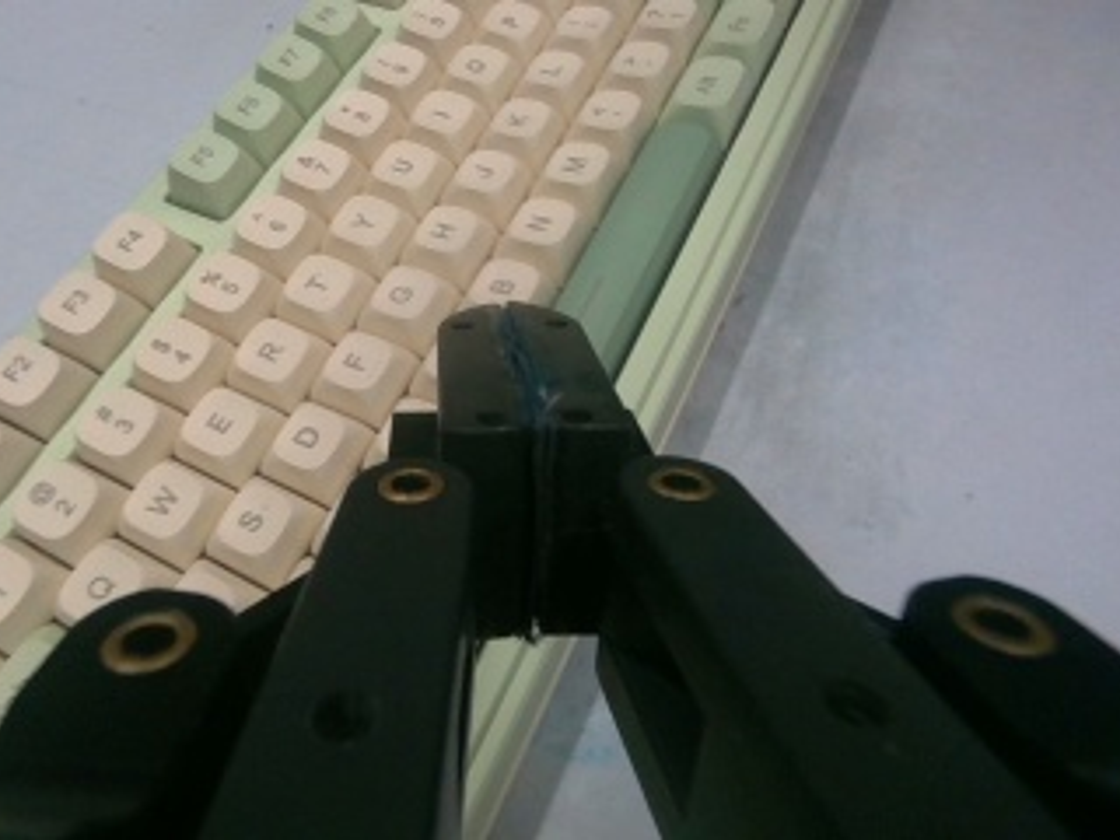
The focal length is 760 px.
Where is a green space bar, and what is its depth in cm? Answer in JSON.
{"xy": [638, 236], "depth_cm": 16.2}
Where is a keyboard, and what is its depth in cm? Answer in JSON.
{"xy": [460, 155], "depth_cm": 18.5}
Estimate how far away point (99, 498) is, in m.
0.147
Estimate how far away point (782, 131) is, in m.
0.182
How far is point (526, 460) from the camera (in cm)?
8.4
